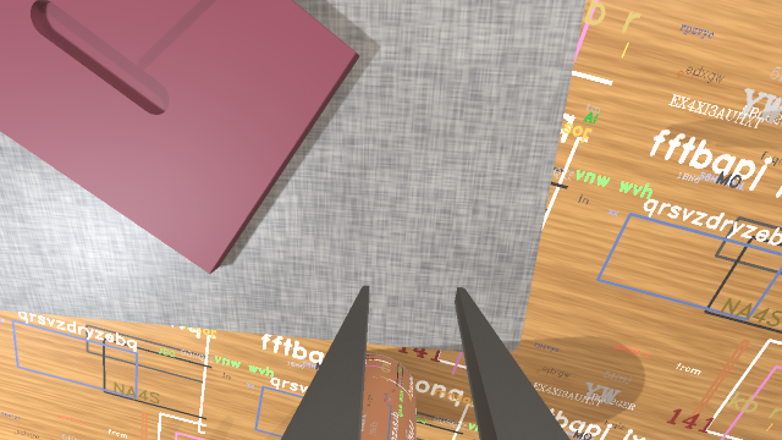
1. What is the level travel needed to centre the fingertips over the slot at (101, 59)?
Around 20.1 cm.
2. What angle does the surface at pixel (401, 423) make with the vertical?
Around 0 degrees.
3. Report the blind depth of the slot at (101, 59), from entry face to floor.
Around 0.5 cm.
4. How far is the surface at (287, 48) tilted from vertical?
Around 90 degrees.
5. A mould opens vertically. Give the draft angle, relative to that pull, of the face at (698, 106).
Around 90 degrees.
